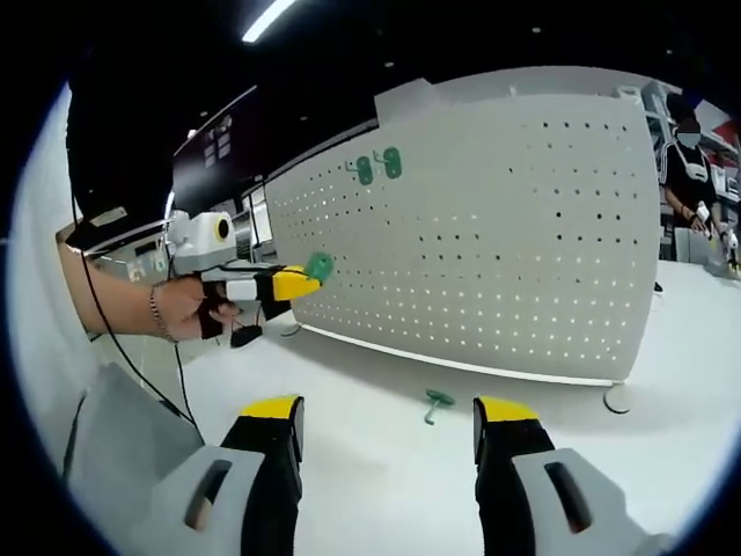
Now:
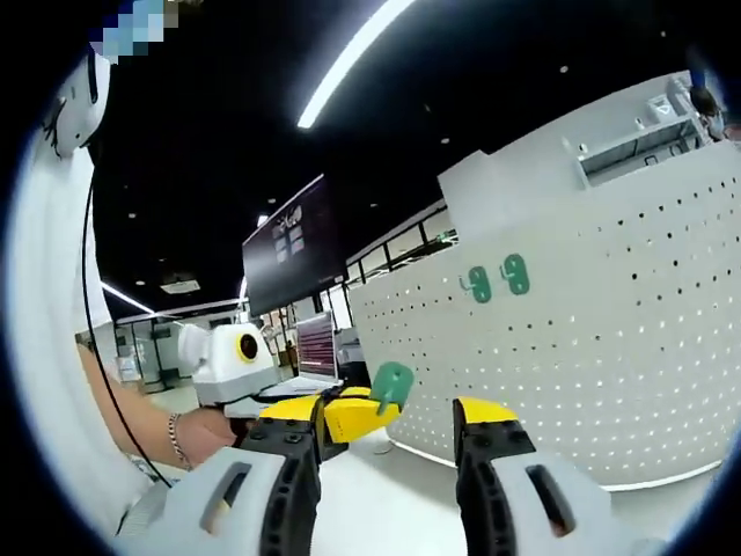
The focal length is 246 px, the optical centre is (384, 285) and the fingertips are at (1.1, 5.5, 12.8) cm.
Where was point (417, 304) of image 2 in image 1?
[316, 189]
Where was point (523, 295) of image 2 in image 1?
[397, 179]
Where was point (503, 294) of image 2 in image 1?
[381, 178]
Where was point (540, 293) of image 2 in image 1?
[414, 180]
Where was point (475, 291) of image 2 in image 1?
[360, 175]
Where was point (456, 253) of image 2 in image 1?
[349, 146]
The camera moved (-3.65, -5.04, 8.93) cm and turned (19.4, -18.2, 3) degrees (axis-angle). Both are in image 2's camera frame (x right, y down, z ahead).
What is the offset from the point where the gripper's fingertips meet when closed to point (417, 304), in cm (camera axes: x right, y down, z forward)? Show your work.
Match in image 1: (316, 189)
Lens distortion: too large to triangulate
Estimated depth ≈ 37.2 cm
Right of the camera = (x − centre x) × depth ÷ focal length = (417 − 384) × 37.2 ÷ 246 = 5.0 cm
Down from the camera = (y − centre y) × depth ÷ focal length = (304 − 285) × 37.2 ÷ 246 = 2.9 cm
Offset = (right, down, depth) − fingertips = (5.0, 2.9, 37.2) − (1.1, 5.5, 12.8) = (3.9, -2.6, 24.4) cm
Between the fingers? no
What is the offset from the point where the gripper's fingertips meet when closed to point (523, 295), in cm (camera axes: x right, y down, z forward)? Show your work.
Match in image 1: (397, 179)
Lens distortion: too large to triangulate
Estimated depth ≈ 23.8 cm
Right of the camera ≈ 15.3 cm
Down from the camera ≈ 1.2 cm
Offset = (right, down, depth) − fingertips = (15.3, 1.2, 23.8) − (1.1, 5.5, 12.8) = (14.2, -4.3, 11.0) cm
Between the fingers? no
